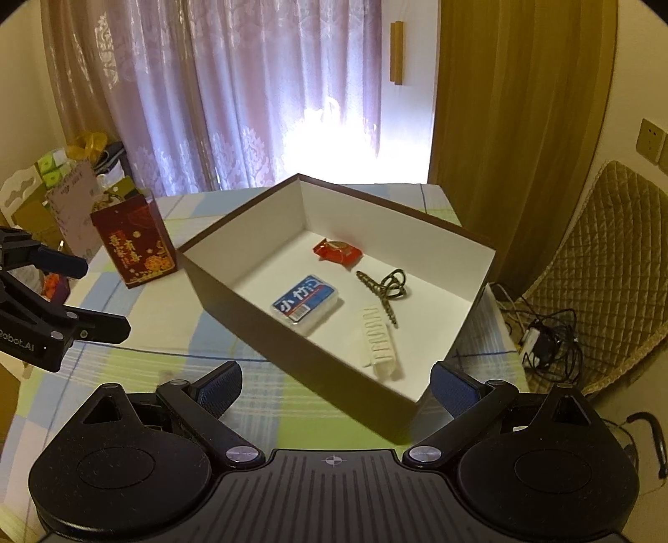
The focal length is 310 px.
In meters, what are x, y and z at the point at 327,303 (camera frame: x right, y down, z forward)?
(-0.008, 0.018, 0.419)

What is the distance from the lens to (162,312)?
45.2 cm

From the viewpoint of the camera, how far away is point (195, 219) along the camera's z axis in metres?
0.627

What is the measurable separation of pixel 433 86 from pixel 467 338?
52.9 cm

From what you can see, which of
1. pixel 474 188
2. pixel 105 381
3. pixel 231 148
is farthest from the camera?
pixel 231 148

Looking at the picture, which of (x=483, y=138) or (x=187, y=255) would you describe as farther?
(x=483, y=138)

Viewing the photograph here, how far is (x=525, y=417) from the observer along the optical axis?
0.245 feet

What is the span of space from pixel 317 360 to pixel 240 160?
1.461m

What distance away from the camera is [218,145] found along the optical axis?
54.79 inches

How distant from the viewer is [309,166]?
5.030 ft

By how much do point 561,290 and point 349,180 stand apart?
118.3 centimetres

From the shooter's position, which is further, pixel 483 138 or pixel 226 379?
pixel 483 138

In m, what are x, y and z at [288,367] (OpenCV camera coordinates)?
(-0.052, 0.090, 0.353)

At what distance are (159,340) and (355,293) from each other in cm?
30.5

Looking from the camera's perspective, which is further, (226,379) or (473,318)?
(473,318)

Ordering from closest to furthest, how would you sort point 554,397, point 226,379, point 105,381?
point 554,397, point 226,379, point 105,381

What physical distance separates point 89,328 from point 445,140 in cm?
71.3

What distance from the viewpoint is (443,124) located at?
58.8 centimetres

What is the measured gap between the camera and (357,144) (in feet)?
4.681

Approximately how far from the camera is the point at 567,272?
0.687 metres

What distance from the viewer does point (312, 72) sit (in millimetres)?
1163

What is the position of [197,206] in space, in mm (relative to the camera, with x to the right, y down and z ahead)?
(-318, -194, 664)

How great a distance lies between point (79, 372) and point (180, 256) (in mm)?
272
